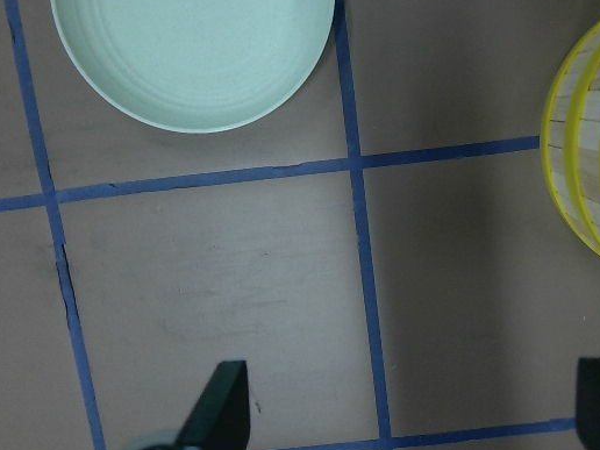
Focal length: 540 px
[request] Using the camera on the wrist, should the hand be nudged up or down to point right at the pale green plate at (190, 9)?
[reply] up
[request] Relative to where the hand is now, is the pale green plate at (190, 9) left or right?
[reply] left
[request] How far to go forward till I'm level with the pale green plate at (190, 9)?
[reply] about 10.1 in
